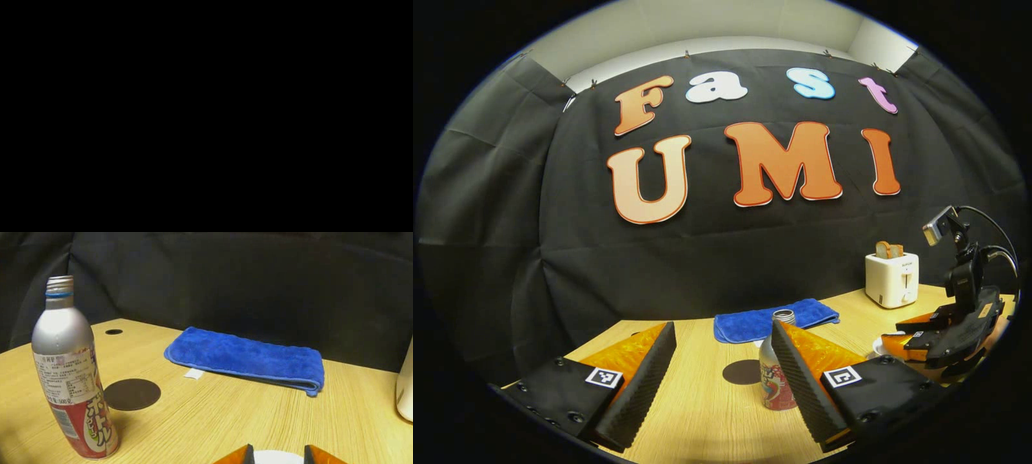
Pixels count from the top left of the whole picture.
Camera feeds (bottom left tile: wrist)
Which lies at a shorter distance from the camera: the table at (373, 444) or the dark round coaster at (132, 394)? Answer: The table.
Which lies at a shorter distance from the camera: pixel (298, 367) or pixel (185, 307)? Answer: Pixel (298, 367).
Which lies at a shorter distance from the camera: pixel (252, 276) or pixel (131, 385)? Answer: Pixel (131, 385).
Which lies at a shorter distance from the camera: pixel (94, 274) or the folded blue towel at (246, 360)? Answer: The folded blue towel at (246, 360).
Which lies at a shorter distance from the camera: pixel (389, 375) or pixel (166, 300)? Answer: Pixel (389, 375).
